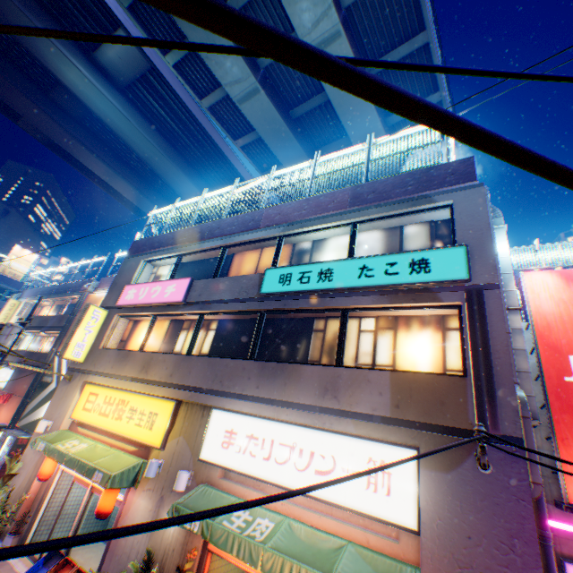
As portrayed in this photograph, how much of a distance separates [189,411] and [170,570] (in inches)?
141

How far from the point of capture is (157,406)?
9.41 meters

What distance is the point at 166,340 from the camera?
1159 centimetres

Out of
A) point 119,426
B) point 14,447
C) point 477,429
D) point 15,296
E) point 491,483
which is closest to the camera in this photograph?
point 477,429

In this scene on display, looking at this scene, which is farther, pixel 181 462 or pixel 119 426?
pixel 119 426

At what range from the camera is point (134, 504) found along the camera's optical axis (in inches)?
324

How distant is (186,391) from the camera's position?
8.94 metres

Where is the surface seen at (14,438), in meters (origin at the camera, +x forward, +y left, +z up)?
(15.70, 14.89, -8.31)

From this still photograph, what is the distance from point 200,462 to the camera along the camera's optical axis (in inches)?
309

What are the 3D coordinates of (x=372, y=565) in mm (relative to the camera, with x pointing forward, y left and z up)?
(4898, -1462, -4768)

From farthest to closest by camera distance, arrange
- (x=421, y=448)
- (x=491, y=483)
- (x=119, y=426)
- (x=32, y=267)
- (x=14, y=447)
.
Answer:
(x=32, y=267) → (x=14, y=447) → (x=119, y=426) → (x=421, y=448) → (x=491, y=483)

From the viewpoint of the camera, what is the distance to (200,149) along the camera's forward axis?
25875 mm

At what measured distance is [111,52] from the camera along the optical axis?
19.6 metres

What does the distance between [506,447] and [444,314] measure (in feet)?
9.58

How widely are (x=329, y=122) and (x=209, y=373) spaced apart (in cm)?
1891

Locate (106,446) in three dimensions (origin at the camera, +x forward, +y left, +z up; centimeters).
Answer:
(953, 597, -532)

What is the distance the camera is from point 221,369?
8688 millimetres

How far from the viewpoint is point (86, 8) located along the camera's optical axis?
59.1ft

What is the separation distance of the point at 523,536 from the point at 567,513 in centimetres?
258

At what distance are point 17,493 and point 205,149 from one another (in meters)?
25.2

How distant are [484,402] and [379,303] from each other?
10.2ft

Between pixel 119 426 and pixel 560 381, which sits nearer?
pixel 560 381

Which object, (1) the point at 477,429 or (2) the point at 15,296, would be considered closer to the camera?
(1) the point at 477,429
